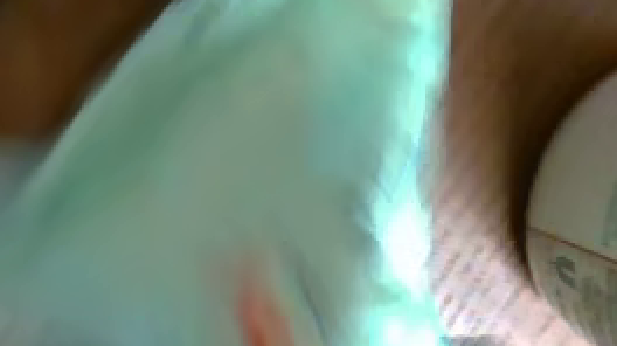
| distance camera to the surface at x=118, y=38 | 0.124 m |
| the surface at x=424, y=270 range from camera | 0.158 m |
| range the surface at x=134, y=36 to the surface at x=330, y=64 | 0.034 m |
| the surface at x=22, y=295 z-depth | 0.130 m |
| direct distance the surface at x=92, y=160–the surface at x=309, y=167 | 0.034 m |
